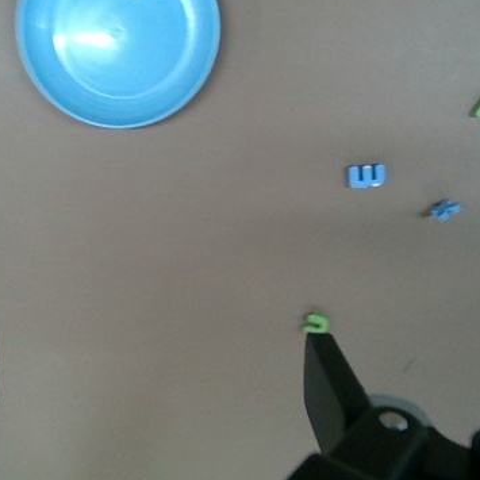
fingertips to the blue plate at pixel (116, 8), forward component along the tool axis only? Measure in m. 0.387 meters
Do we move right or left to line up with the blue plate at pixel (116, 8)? Left
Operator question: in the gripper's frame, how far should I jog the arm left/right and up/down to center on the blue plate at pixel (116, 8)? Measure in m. Left 0.057 meters, then up 0.187 meters
